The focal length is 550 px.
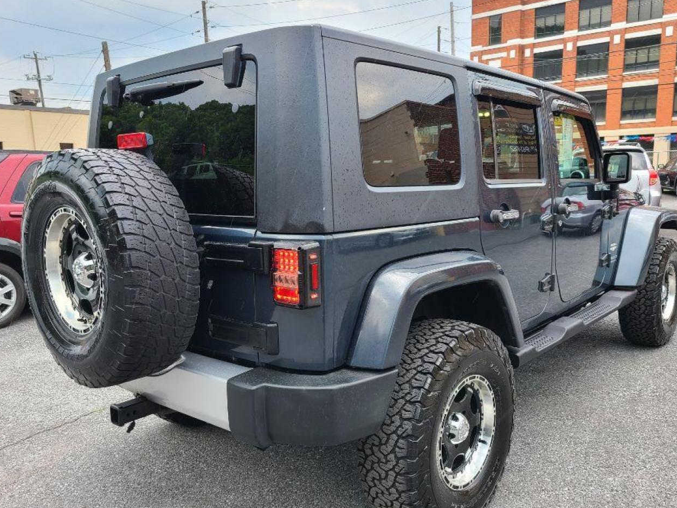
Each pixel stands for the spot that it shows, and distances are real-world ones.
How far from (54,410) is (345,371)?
2.64 metres

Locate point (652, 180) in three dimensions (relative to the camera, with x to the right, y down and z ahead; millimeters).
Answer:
(5612, -1308, 9651)

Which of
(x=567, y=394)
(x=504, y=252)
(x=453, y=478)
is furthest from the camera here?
(x=567, y=394)

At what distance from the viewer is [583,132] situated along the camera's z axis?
13.0ft

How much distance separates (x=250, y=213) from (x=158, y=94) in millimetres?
825

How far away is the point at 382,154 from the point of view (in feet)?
7.18

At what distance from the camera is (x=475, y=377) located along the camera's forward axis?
2.31 meters

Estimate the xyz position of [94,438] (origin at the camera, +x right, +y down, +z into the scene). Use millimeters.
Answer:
(-1452, 1097, 3311)

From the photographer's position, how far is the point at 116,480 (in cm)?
284

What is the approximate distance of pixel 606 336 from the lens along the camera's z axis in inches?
191

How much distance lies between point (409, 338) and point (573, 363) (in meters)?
2.54

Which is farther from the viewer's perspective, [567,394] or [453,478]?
[567,394]

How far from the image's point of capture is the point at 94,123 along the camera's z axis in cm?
296

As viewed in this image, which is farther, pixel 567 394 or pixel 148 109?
pixel 567 394

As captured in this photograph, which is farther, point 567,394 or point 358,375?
point 567,394

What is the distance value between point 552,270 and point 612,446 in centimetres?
105

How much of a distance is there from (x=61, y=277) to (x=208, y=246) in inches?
25.7

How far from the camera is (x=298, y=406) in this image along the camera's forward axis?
1.93m

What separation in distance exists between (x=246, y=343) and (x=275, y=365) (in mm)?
146

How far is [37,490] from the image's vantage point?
277 cm

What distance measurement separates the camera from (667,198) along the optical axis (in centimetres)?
1872

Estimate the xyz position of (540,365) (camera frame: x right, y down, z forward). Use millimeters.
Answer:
(1563, 861, 4195)

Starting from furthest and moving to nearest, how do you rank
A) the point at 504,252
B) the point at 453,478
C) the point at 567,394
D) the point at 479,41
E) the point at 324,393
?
the point at 479,41, the point at 567,394, the point at 504,252, the point at 453,478, the point at 324,393
